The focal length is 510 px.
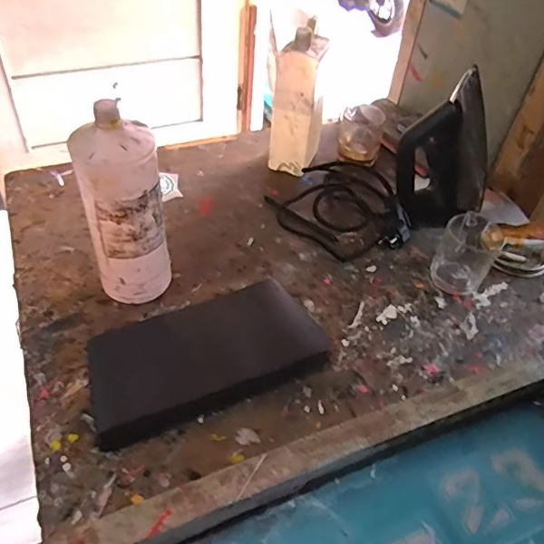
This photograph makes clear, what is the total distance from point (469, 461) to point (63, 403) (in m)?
0.405

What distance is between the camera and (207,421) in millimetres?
512

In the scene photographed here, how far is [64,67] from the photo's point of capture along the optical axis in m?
1.387

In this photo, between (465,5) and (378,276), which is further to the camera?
(465,5)

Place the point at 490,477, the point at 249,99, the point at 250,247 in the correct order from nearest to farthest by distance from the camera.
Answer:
1. the point at 490,477
2. the point at 250,247
3. the point at 249,99

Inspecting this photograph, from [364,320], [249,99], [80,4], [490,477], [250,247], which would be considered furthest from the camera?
[249,99]

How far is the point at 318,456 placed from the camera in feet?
1.501

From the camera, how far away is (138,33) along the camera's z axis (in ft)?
4.581

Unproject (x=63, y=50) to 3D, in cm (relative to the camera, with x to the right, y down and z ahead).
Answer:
(-55.3, -58.9, 135.4)

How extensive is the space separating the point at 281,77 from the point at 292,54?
1.31 inches

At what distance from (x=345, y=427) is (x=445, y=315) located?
228 mm

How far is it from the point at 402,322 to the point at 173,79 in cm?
119.2

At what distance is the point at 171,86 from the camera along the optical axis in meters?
1.531

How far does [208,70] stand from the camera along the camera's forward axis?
60.61 inches

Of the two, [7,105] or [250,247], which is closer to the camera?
[250,247]

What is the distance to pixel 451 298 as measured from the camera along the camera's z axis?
0.648 metres

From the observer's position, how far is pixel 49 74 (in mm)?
1381

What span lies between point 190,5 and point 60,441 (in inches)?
50.12

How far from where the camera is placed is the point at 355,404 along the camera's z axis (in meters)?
0.538

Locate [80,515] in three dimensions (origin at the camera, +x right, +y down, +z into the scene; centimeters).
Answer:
(-16.8, 21.3, 44.6)

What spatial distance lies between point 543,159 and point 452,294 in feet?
0.889

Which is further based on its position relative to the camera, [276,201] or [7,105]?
[7,105]

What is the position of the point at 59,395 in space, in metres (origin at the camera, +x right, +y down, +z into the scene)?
(-0.217, 0.126, 0.520)
